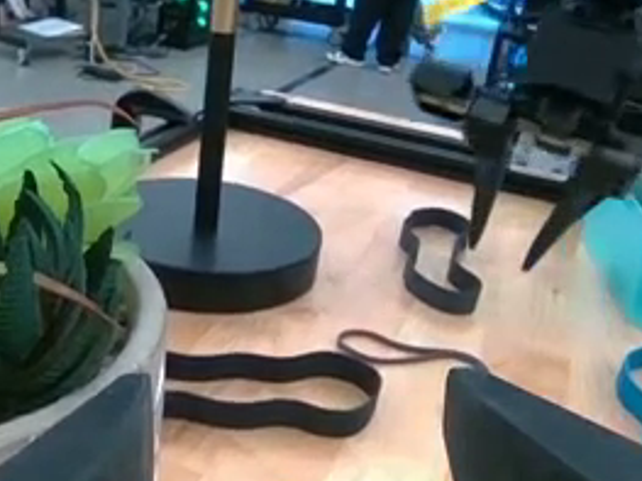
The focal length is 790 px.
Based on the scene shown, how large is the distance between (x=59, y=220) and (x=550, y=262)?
18.63 inches

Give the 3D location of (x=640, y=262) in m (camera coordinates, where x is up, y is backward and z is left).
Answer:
(-0.014, -0.510, -0.193)

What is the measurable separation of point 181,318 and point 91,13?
4.14m

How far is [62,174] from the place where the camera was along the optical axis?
183 mm

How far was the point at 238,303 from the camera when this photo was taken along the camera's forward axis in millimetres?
451

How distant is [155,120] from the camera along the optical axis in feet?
2.37

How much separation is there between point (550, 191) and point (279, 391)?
16.59 inches

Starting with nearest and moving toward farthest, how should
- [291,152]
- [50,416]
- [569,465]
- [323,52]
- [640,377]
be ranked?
[569,465], [50,416], [640,377], [291,152], [323,52]

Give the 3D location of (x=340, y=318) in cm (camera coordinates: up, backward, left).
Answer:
(-4.6, -46.8, -1.0)

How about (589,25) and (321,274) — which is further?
(321,274)

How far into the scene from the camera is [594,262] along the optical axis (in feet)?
1.96

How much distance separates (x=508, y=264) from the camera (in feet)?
1.91

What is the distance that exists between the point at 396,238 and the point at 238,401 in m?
0.27

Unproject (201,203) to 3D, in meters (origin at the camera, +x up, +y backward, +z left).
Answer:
(0.023, -0.493, 0.076)

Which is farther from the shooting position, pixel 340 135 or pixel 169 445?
pixel 340 135

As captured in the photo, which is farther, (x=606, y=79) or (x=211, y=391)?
(x=606, y=79)

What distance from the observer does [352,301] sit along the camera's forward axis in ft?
1.61

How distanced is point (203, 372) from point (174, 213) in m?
0.15

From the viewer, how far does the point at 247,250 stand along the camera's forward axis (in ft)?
1.55

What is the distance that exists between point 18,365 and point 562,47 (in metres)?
0.35

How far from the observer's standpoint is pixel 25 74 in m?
3.90

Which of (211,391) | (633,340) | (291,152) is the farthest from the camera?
(291,152)

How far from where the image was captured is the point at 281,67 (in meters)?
4.05
